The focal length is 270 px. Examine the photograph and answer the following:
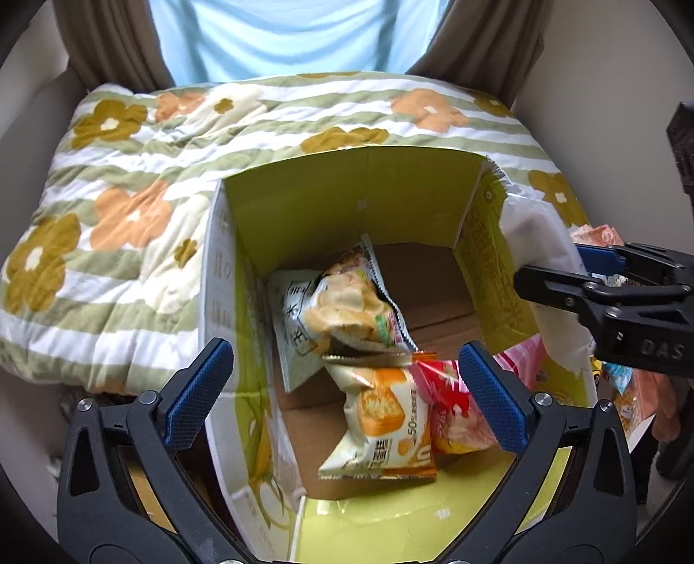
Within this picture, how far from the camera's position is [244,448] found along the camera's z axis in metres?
0.125

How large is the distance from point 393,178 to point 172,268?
47.6 centimetres

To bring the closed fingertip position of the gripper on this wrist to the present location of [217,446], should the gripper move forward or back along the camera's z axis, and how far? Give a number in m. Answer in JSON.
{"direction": "back", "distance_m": 0.028}

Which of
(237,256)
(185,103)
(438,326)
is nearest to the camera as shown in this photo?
(237,256)

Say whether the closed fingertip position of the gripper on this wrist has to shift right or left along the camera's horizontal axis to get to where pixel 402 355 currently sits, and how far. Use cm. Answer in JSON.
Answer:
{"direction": "right", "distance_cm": 4.3}

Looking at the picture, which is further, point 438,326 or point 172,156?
point 172,156

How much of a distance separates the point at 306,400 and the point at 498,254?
233mm

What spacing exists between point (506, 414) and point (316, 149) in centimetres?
69.8

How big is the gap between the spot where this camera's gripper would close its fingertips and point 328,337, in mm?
66

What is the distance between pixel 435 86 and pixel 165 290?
3.790ft

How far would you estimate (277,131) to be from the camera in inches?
27.01

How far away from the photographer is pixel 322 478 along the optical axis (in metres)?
0.186

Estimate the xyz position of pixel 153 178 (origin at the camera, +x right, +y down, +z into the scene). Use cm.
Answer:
(-53.7, -24.4, 57.2)

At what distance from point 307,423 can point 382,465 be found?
8.3 cm

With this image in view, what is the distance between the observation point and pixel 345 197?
9.52 inches

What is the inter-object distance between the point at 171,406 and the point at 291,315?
0.145 metres

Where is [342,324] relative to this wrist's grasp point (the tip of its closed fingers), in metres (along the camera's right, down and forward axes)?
(-0.003, 0.008, 0.063)

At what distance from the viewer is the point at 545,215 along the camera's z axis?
10.6 cm

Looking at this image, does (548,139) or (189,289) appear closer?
(189,289)

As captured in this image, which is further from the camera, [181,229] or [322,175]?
[181,229]

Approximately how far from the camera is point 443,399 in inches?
6.83

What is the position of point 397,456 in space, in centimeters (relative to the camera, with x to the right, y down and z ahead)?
(3.8, 14.5, 16.4)

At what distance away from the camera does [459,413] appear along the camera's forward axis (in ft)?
0.544

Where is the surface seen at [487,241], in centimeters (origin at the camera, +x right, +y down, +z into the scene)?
(14.7, -2.6, 25.1)

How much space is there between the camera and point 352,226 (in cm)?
27.3

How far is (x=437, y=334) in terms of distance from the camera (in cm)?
26.2

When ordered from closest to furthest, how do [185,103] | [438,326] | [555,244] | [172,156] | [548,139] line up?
1. [555,244]
2. [438,326]
3. [172,156]
4. [185,103]
5. [548,139]
